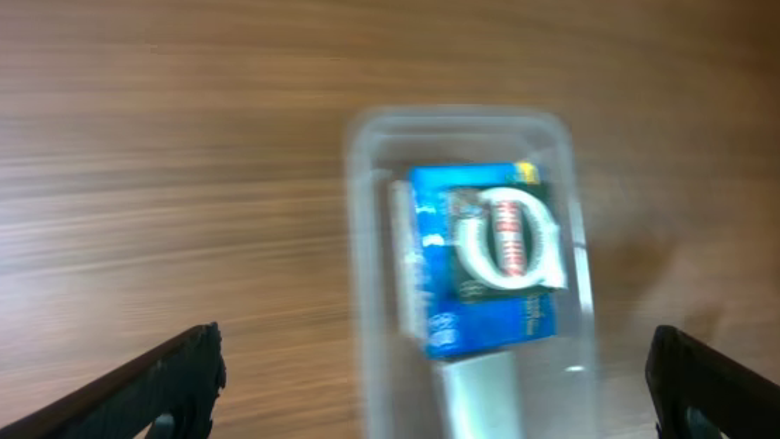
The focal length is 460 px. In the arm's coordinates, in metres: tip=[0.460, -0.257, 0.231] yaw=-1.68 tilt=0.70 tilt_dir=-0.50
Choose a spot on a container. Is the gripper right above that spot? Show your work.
Container: pixel (429, 398)
Spot straight below the gripper: (333, 292)
Offset right in the image ≈ 0.073 m
Offset up in the image ≈ -0.077 m
Image right, in the arm's axes = (cos(yaw), sin(yaw)) = (cos(-1.68), sin(-1.68)) = (-0.109, -0.994)
Image up, in the arm's axes = (-sin(yaw), cos(yaw)) = (0.994, -0.109)
Move = offset right × image right + offset up × image up = 0.073 × (-0.109, -0.994) + (-0.077) × (0.994, -0.109) = (-0.084, -0.064) m
Target = tip + move = (0.460, -0.257) + (-0.084, -0.064) = (0.376, -0.321) m
Distance to move = √((-0.084)² + (-0.064)²) = 0.106 m
Lined up (within 0.02 m)? 0.106 ≥ 0.02, so no
